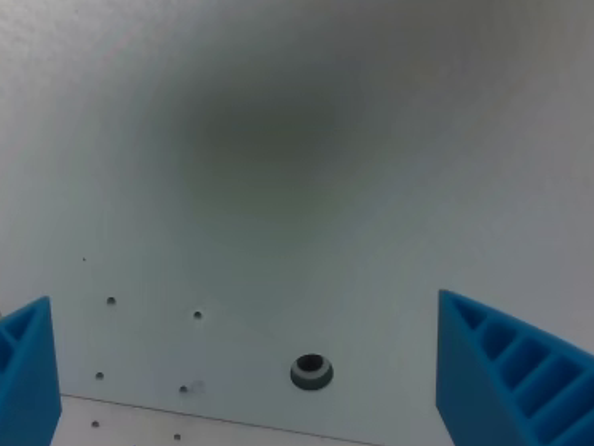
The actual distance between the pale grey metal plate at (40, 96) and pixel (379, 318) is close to 16.2 centimetres.
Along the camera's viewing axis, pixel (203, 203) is 37.9 centimetres out.
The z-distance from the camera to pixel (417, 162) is 37.8 centimetres.
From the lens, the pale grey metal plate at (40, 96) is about 36.0 centimetres away.
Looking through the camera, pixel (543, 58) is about 36.7 centimetres away.
